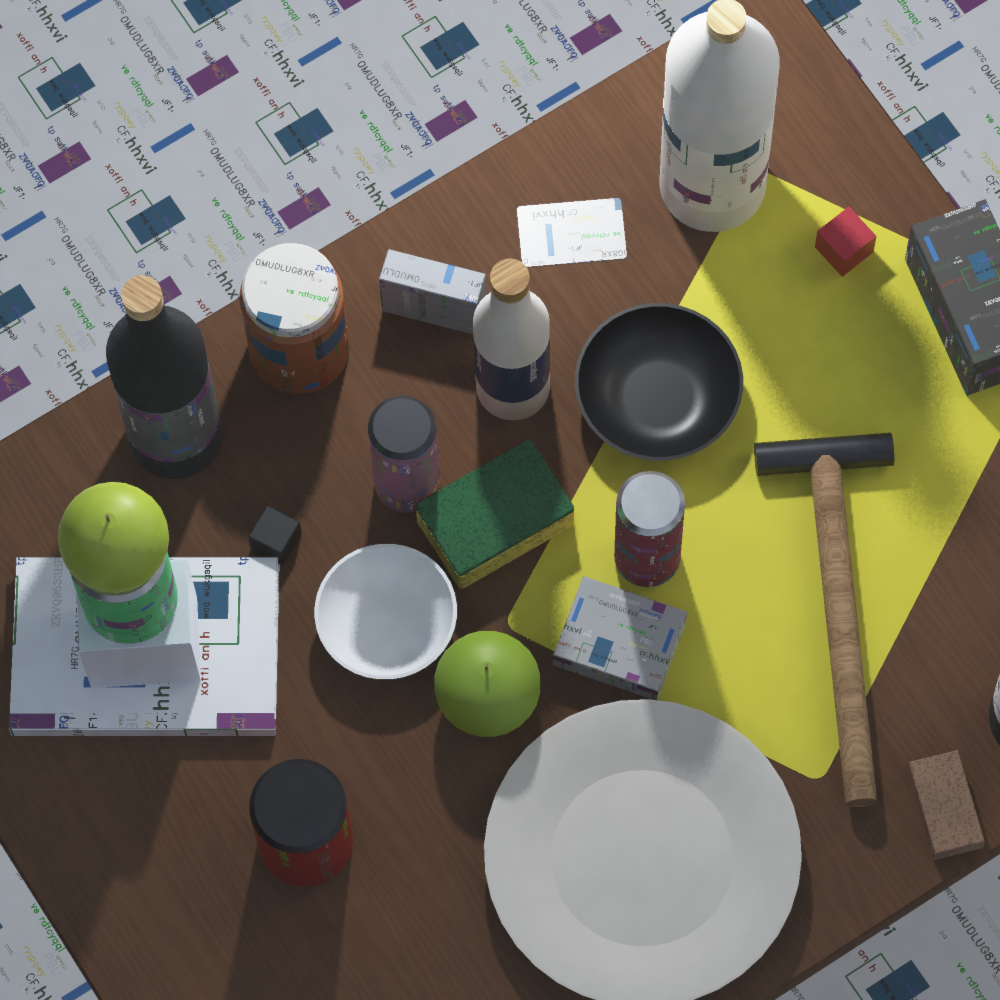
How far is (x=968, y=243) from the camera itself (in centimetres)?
342.8

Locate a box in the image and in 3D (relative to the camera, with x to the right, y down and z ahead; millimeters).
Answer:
(430,291), at (-56, -167, 3423)

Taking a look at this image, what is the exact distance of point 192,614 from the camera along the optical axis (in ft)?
10.897

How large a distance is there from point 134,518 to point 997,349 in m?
0.730

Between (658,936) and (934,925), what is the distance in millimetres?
878

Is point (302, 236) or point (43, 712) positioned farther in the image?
point (302, 236)

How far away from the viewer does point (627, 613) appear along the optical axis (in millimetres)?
3372

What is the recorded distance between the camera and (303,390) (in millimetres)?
3455

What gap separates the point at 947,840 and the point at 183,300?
1.328 m

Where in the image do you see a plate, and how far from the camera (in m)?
(642, 852), 3.333 m

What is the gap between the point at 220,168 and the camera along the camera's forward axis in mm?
4410

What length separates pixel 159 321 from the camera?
320.1 cm

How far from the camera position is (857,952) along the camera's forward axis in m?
4.125

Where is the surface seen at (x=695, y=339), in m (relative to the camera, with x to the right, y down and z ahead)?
(0.158, -0.130, 3.463)

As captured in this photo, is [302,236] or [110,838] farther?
[302,236]

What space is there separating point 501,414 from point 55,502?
1.201 feet

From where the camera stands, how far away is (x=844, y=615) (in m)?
3.372

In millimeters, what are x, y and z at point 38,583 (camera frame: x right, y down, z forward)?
(-367, 66, 3399)
